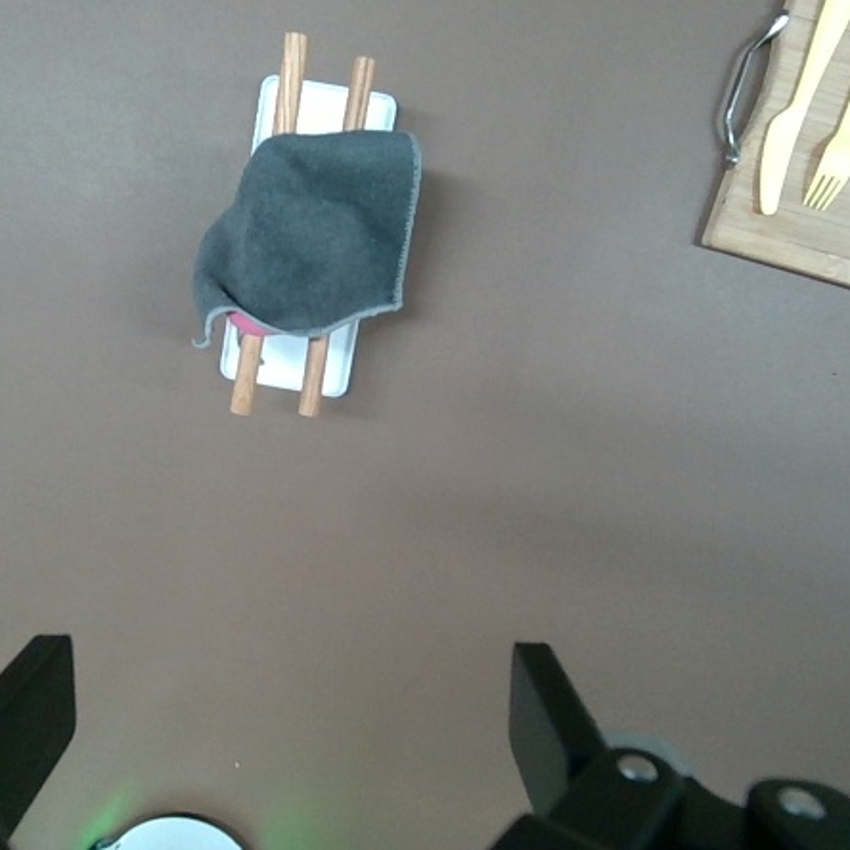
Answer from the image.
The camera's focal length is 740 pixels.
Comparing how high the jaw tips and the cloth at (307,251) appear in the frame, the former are lower.
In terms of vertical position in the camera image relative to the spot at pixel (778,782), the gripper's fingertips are further up.
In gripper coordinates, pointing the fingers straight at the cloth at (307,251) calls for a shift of 1.2 centimetres to the left and 12.9 centimetres up.
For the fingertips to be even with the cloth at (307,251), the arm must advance 32.6 centimetres.
